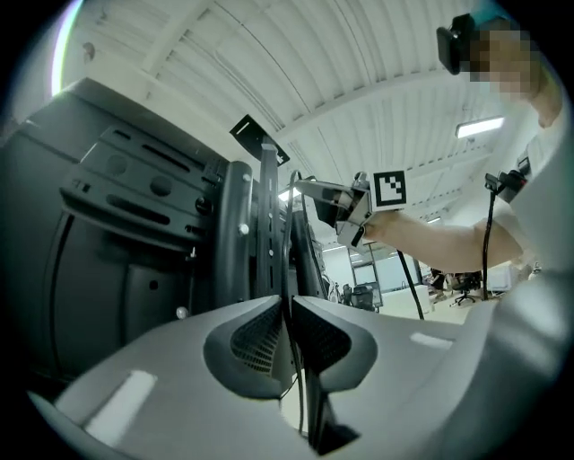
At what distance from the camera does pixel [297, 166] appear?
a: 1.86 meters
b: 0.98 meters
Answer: a
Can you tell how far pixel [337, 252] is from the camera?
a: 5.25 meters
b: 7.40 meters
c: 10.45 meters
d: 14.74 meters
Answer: a
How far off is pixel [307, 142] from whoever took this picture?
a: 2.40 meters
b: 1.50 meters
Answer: b
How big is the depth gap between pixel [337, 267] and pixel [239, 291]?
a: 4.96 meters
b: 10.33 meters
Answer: a
